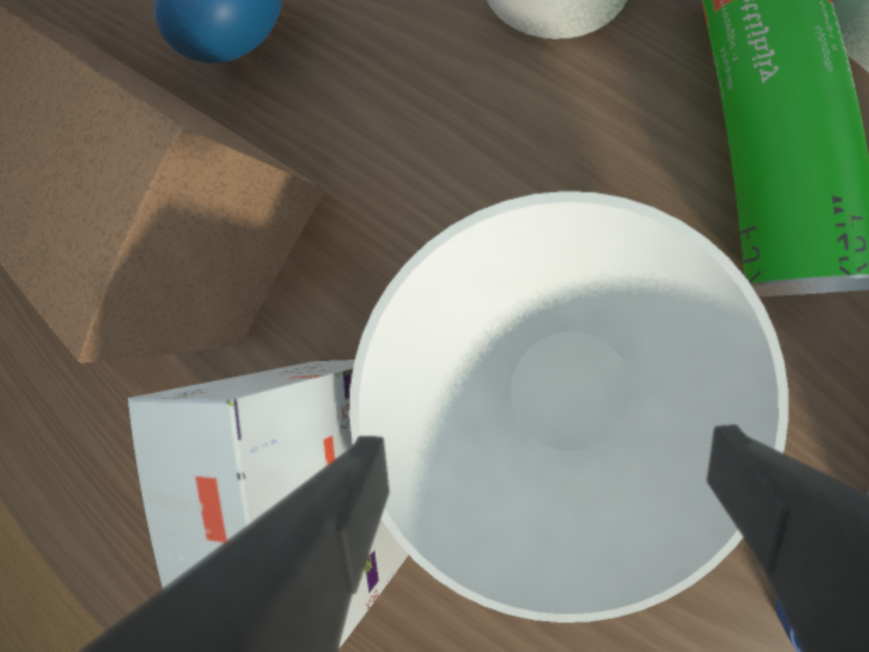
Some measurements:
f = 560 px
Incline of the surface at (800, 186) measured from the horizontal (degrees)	27°
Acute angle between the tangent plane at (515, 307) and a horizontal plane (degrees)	50°
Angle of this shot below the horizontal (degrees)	75°
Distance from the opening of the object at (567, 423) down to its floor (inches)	2.4 inches
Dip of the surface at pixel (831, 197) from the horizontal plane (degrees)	5°
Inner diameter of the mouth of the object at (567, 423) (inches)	5.0 inches
